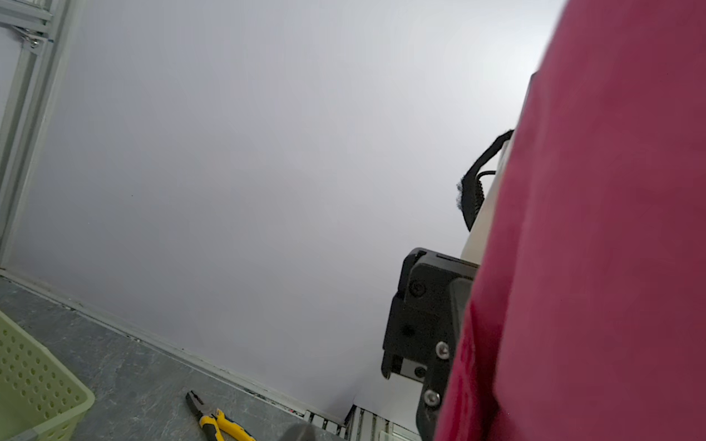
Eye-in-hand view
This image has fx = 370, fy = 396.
Prompt: Give the depth of the surface at (x=160, y=179) relative to the camera. Give it in cm.
Response: around 73.8 centimetres

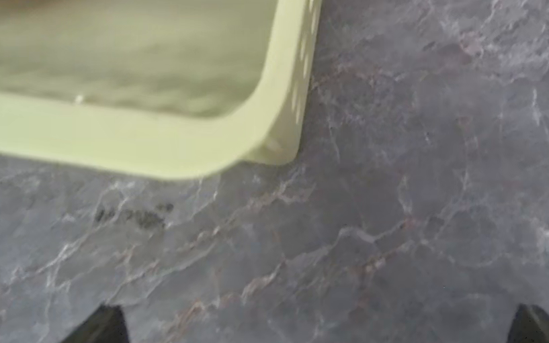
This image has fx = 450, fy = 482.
Prompt: Give the depth of the surface at (x=76, y=125) relative to the camera. Give it in cm.
Response: around 8.8 centimetres

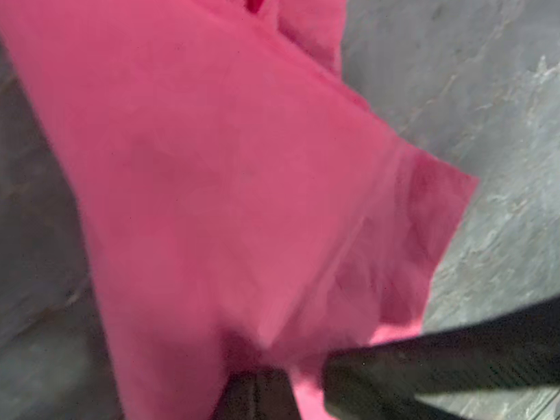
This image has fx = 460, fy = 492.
Prompt: Give the depth of the surface at (x=227, y=329) relative to the camera. Give it in cm.
Response: around 8.8 centimetres

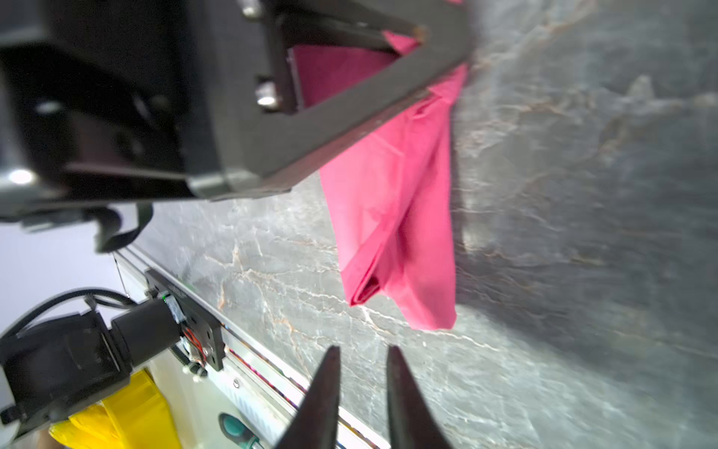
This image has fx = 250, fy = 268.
Prompt: Give the depth of the surface at (x=466, y=212) relative to the camera. Give it in cm.
Response: around 10.2 centimetres

